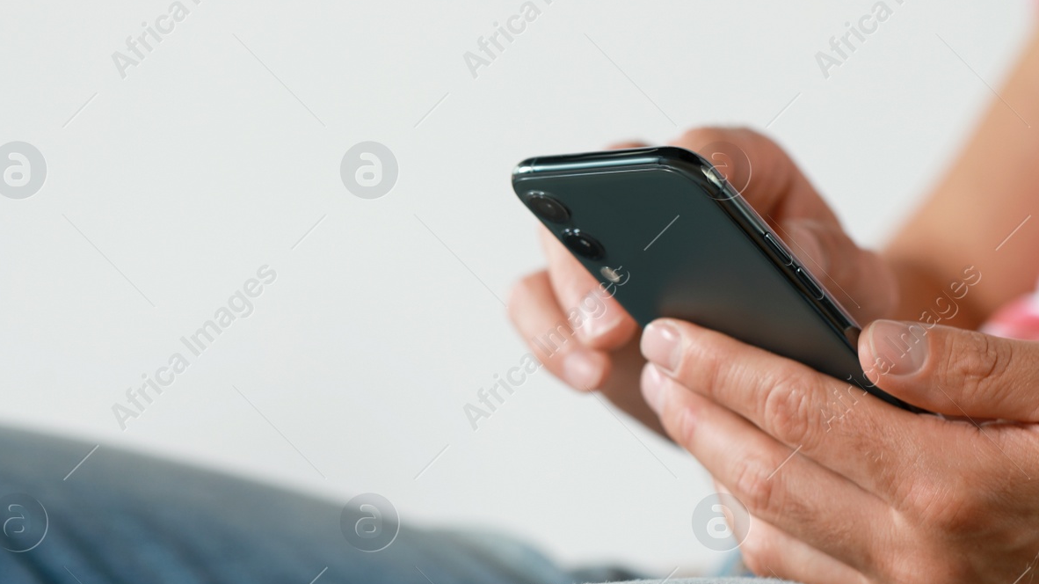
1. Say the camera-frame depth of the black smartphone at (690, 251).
Somewhere near 38.2 cm.
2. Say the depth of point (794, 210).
Somewhere near 48.7 cm.
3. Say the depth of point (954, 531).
Somewhere near 35.1 cm.
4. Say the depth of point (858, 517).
Somewhere near 36.9 cm.
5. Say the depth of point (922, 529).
Somewhere near 35.7 cm.
